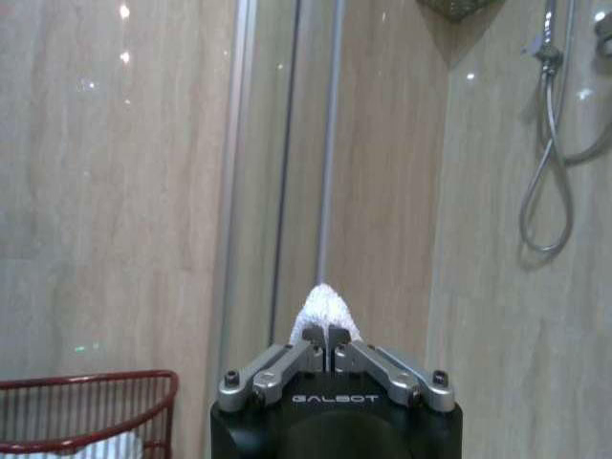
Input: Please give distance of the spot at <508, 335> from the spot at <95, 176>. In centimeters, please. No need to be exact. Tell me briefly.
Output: The straight-line distance between the spot at <508, 335> and the spot at <95, 176> is 86 cm.
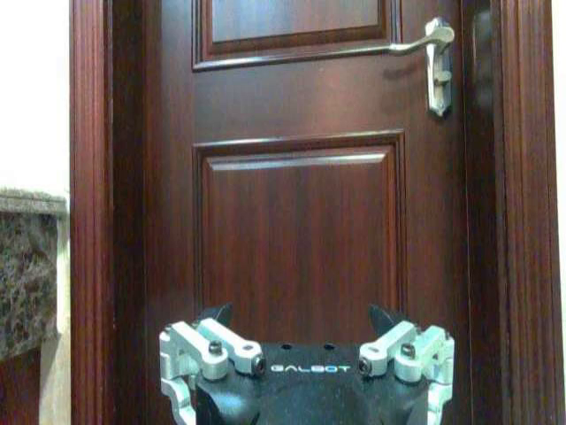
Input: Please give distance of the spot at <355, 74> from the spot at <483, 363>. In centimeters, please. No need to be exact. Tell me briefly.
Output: The straight-line distance between the spot at <355, 74> and the spot at <483, 363> is 48 cm.
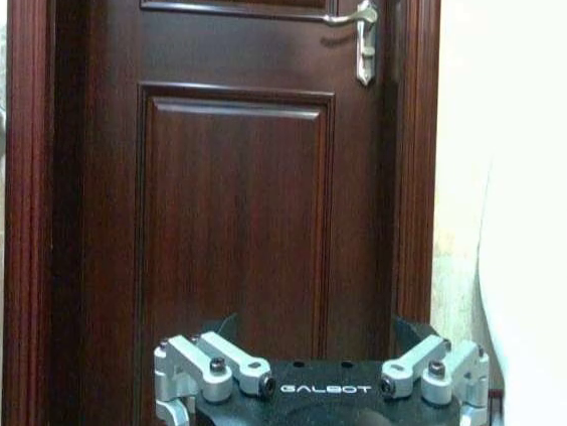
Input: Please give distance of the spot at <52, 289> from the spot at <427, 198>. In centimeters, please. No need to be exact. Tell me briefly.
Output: The straight-line distance between the spot at <52, 289> and the spot at <427, 198> is 77 cm.
